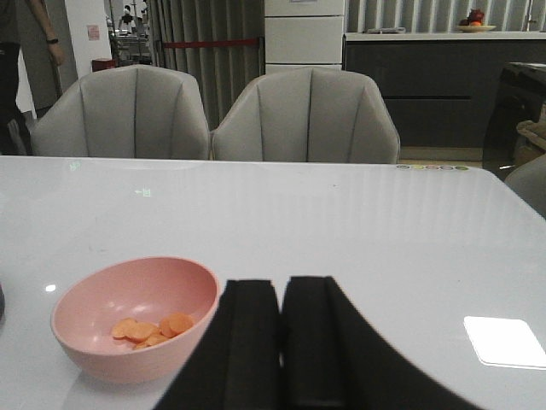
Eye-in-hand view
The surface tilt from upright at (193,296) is 25°.
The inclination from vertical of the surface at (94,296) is 22°.
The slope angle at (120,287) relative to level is 69°.
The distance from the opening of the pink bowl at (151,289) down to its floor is 5.0 cm.
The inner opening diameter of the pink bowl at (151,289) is 12.9 cm.
